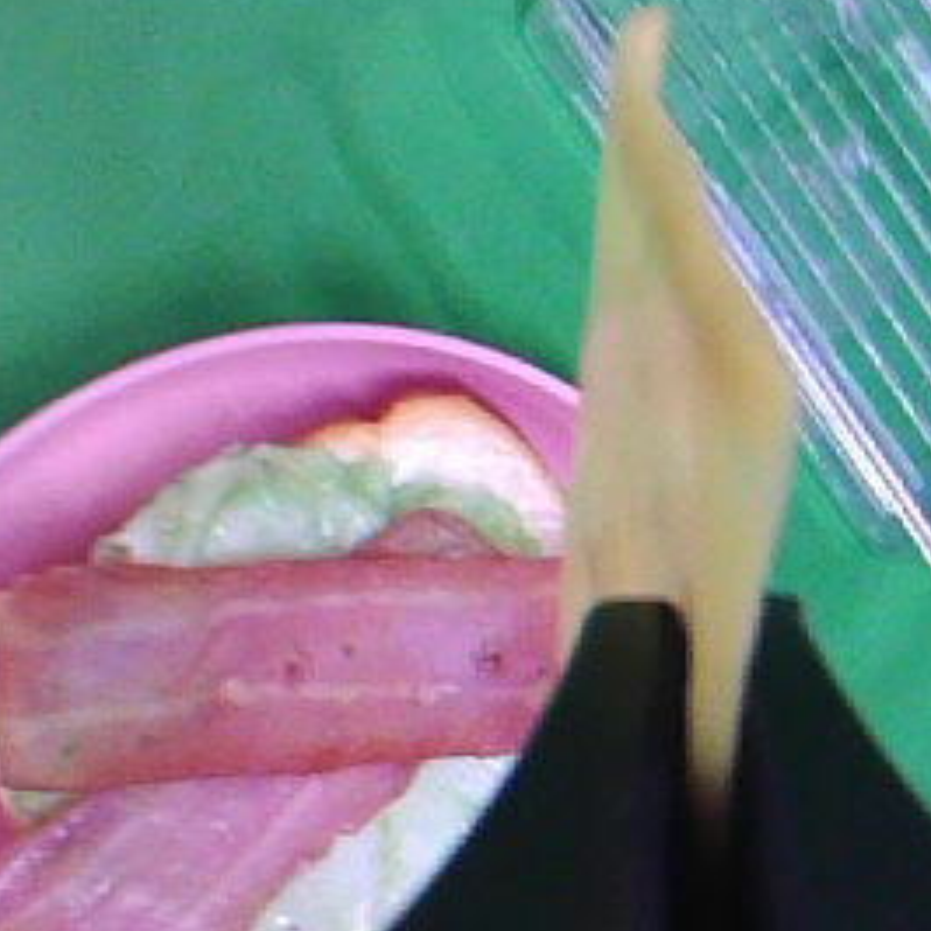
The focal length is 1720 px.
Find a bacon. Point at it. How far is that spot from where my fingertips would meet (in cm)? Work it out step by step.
Where the fingertips would meet: pixel (677, 720), depth ≈ 12.1 cm
Bacon: pixel (292, 666), depth ≈ 36.4 cm
Ahead = object depth − fingertip depth = 36.4 − 12.1 = 24.3 cm
Right of the fingertips ≈ -8.1 cm
Down from the fingertips ≈ 5.2 cm
Total distance = √(ahead² + right² + down²) = √(24.3² + (-8.1)² + 5.2²) = 26.1 cm
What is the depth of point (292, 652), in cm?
36.4
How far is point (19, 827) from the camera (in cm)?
34.9
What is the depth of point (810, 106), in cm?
46.8
